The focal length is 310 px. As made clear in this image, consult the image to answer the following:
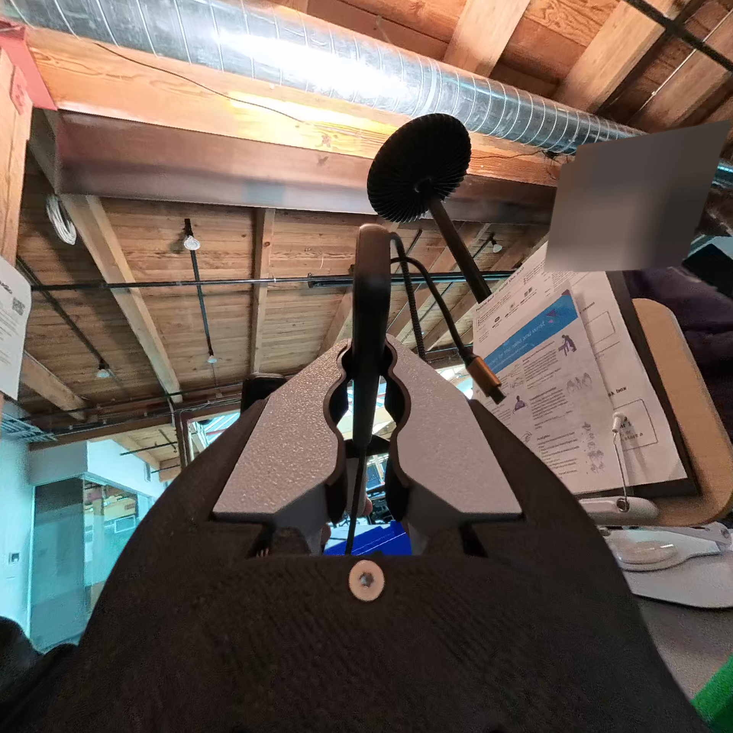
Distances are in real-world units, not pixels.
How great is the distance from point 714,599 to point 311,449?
1.407ft

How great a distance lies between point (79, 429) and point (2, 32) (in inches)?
192.46

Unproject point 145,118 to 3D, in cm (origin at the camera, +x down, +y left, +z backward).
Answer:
(-122.8, 109.7, -152.5)

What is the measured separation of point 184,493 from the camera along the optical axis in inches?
2.63

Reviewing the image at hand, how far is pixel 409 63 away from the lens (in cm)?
152.6

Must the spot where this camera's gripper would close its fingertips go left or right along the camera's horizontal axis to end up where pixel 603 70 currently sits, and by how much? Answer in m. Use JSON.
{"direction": "right", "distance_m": 1.849}

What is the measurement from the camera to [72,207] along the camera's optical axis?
2025 mm

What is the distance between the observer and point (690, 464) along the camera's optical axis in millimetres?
259

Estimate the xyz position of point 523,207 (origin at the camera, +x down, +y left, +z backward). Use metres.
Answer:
(-1.486, -1.471, -2.880)

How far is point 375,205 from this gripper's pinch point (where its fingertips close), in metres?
1.234

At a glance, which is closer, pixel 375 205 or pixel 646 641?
pixel 646 641

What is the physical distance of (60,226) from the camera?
1.923 meters

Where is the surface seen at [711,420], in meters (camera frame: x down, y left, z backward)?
(0.045, -0.288, -0.256)

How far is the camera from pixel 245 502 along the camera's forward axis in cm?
6.5

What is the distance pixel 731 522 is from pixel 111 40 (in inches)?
98.77

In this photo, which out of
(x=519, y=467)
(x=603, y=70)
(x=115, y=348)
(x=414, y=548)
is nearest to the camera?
(x=519, y=467)

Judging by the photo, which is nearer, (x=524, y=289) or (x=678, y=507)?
(x=678, y=507)

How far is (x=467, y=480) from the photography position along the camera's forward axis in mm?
70

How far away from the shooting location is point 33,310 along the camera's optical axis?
302.1 cm

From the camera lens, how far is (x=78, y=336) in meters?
3.455

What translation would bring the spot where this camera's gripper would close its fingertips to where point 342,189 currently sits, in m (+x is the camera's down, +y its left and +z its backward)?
(-1.147, 0.157, -1.865)

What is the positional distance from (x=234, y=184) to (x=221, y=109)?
1.277ft

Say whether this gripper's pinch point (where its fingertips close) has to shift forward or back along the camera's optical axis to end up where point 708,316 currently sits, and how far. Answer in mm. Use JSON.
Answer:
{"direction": "forward", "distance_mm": 398}

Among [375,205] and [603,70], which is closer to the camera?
[375,205]

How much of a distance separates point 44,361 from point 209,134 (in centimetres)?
383.2

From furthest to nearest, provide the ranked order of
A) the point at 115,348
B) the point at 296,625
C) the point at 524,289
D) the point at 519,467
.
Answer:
the point at 115,348 → the point at 524,289 → the point at 519,467 → the point at 296,625

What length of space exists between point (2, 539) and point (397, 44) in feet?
20.633
